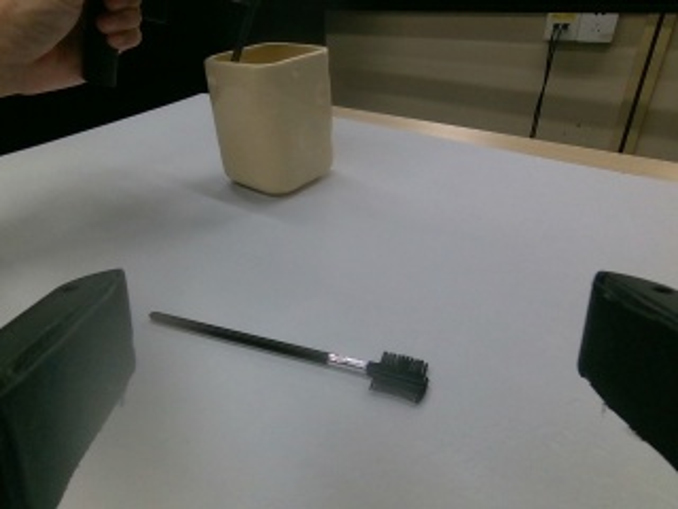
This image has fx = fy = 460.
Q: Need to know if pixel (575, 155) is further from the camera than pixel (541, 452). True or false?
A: True
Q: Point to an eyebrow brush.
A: (289, 350)
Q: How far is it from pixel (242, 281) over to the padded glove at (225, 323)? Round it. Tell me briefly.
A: I can't answer that: there isn't a padded glove in the photo.
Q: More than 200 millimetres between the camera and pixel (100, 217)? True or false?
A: True
